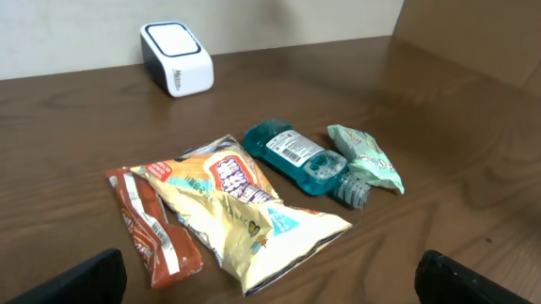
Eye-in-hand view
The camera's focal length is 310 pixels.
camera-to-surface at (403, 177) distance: 44 cm
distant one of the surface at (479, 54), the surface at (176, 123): The surface at (479, 54)
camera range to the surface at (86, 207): 32 cm
